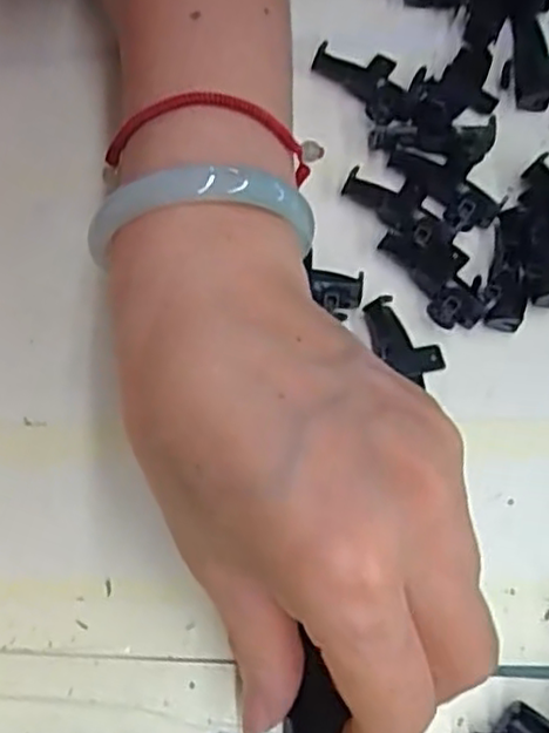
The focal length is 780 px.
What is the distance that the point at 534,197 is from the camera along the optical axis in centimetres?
27.1

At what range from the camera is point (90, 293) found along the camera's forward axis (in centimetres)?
26.2

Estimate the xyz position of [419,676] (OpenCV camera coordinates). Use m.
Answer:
(0.030, 0.064, 0.167)

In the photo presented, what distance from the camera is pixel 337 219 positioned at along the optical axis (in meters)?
0.275

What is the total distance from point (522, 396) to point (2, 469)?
169 mm

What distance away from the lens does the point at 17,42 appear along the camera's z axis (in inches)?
11.30

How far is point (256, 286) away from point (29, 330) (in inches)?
4.27

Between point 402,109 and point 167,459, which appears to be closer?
point 167,459

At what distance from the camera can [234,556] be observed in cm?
17.0

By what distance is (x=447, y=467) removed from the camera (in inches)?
6.72

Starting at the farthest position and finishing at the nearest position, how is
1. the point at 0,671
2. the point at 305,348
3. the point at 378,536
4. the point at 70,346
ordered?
the point at 70,346 → the point at 0,671 → the point at 305,348 → the point at 378,536

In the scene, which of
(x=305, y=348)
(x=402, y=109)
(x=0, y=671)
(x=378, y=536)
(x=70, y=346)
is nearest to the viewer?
(x=378, y=536)

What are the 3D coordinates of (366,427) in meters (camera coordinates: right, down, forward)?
(0.019, 0.013, 0.169)

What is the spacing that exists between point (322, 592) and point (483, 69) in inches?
8.57

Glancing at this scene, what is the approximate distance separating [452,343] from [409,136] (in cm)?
7.5

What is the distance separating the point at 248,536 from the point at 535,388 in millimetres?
136

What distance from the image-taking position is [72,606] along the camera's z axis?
0.760 ft

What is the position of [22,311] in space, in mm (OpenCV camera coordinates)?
(-87, -19, 260)

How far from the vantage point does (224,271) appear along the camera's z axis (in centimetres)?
18.2

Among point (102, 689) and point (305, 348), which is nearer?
point (305, 348)

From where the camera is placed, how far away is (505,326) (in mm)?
262

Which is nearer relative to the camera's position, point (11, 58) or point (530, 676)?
point (530, 676)
